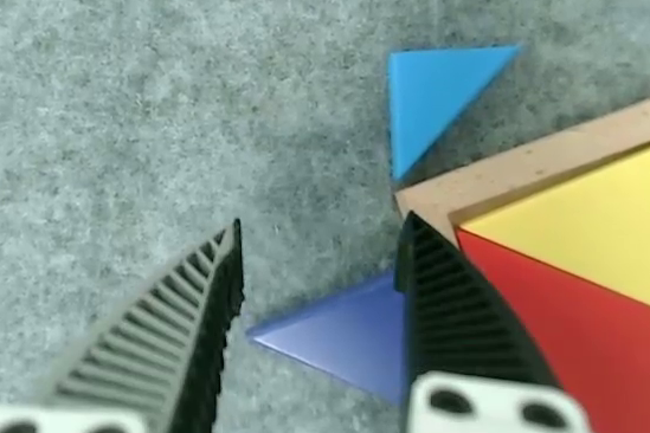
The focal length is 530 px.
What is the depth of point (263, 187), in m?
0.159
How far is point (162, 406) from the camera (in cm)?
8.1
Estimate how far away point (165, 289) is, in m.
0.105
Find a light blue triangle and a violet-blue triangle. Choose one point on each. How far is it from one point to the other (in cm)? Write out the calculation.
Light blue triangle: at (433, 92), depth ≈ 14.3 cm
Violet-blue triangle: at (343, 340), depth ≈ 14.5 cm
Difference across the image ≈ 7.1 cm
Depth difference = 14.5 − 14.3 = 0.2 cm
Total distance = √(difference across the image² + depth difference²) = √(7.1² + 0.2²) = 7.1 cm
